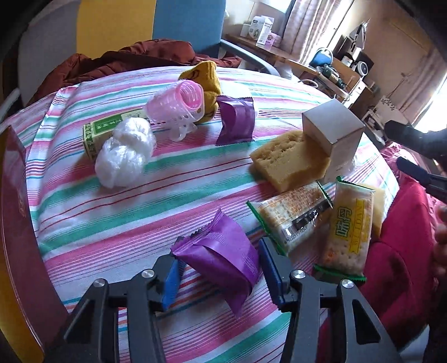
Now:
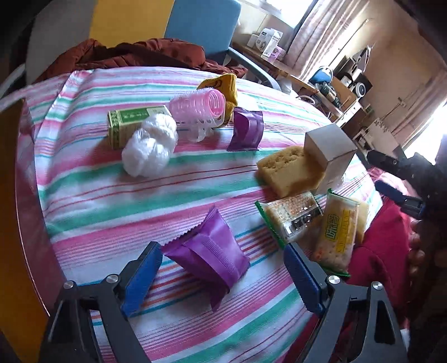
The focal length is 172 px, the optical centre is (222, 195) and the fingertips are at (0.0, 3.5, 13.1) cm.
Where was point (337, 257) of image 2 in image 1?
[350, 258]
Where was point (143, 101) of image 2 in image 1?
[125, 107]
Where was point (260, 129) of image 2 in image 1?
[250, 116]
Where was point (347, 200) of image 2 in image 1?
[359, 188]
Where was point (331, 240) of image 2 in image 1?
[342, 238]
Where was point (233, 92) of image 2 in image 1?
[213, 81]
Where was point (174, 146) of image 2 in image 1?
[151, 150]
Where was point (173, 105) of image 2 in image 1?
[150, 106]
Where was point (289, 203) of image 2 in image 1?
[290, 198]
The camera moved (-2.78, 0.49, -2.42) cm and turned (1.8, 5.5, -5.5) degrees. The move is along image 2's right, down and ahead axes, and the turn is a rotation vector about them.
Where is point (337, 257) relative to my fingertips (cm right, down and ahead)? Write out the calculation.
Match in image 1: (350, 258)
Lens distortion: large, but it mostly cancels out here
Corrected for the turn = (350, 258) rotated by (-1.8, -5.5, 5.5) degrees = (321, 271)
Parallax in x = 321 - 337 = -16 px
Pixels from centre = 321 - 222 = 99 px
Depth = (focal length * move right - pixels from centre * move ahead) / parallax = (172 * (-2.78) - 99 * (-2.42)) / (-16) = (-478.16 - (-239.58)) / (-16) = -238.58 / (-16) = 14.9 cm
Right of the camera: about 12.6 cm
Down from the camera: about 6.8 cm
From the fingertips = (right, down, depth) - fingertips = (12.6, 6.8, 14.9) - (0.0, 3.5, 13.1) = (12.6, 3.3, 1.8) cm
Between the fingers? no
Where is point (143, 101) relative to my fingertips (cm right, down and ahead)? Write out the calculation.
Match in image 1: (125, 107)
Lens distortion: too large to triangulate
Depth: about 21.0 cm
Right of the camera: about -11.8 cm
Down from the camera: about -14.0 cm
From the fingertips = (right, down, depth) - fingertips = (-11.8, -14.0, 21.0) - (0.0, 3.5, 13.1) = (-11.8, -17.5, 7.9) cm
Between the fingers? no
